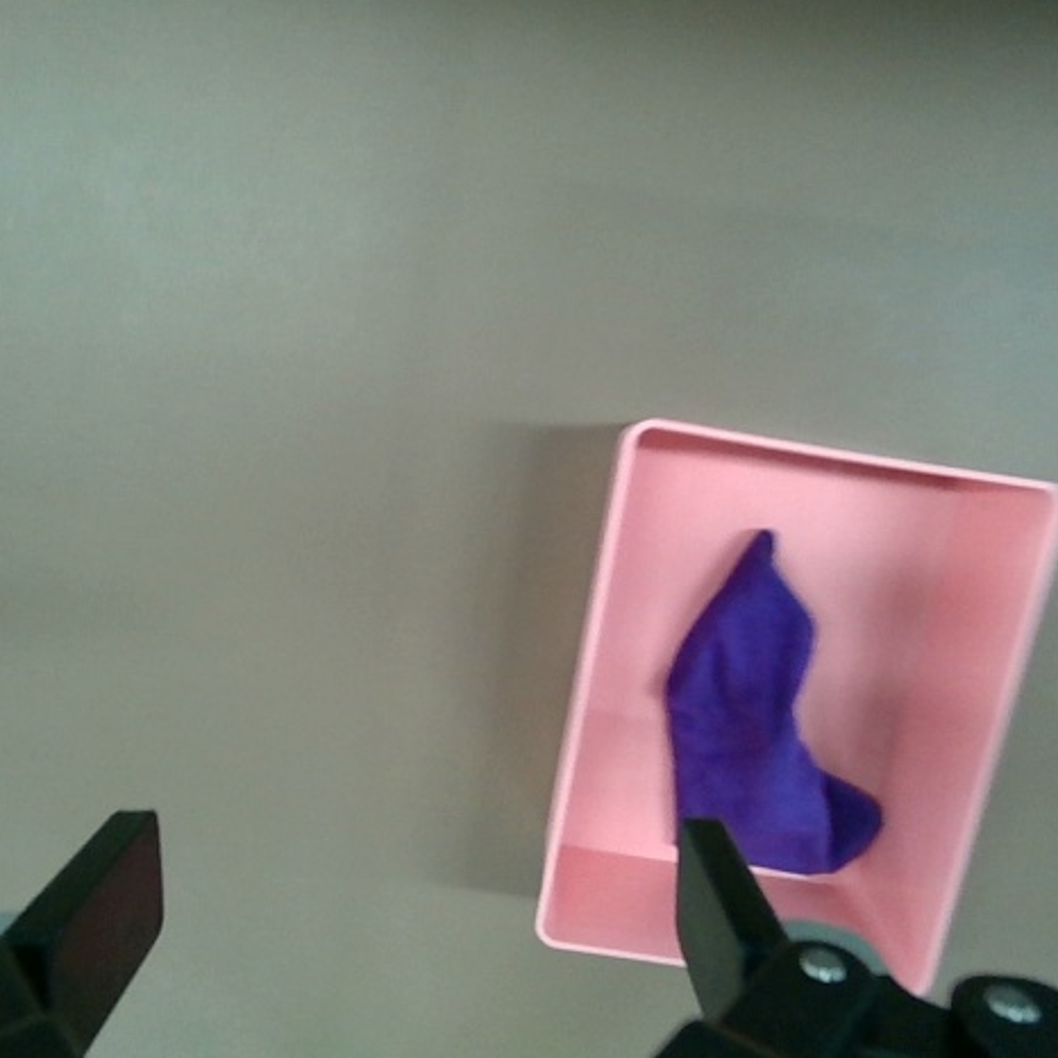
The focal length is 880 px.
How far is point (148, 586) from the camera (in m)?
0.60
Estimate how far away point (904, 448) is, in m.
0.57
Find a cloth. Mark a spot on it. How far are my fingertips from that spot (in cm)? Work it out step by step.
Where the fingertips would meet: at (429, 836), depth ≈ 16.4 cm
Cloth: at (745, 773), depth ≈ 57.5 cm
Forward = object depth - fingertip depth = 57.5 - 16.4 = 41.1 cm
Right of the fingertips ≈ 18.1 cm
Down from the fingertips ≈ 10.9 cm
Straight-line distance = sqrt(forward^2 + right^2 + down^2) = sqrt(41.1^2 + 18.1^2 + 10.9^2) = 46.2 cm
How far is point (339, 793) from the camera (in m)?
0.62
